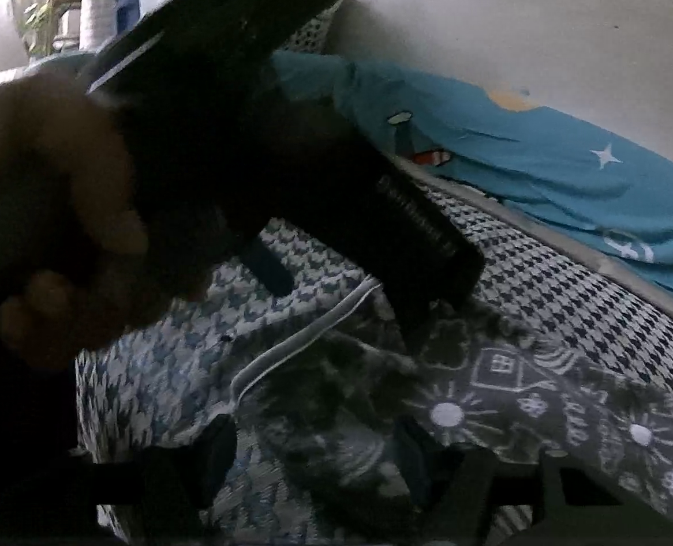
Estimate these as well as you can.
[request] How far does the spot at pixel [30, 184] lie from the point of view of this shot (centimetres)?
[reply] 9 centimetres from the camera.
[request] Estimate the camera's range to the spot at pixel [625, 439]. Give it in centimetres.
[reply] Its depth is about 18 centimetres.
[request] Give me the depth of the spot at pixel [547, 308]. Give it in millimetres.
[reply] That's 366 millimetres.
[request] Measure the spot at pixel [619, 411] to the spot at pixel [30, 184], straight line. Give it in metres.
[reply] Close to 0.31 metres.
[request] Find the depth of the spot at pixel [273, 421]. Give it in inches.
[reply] Its depth is about 6 inches.
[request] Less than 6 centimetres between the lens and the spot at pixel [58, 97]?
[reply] nope
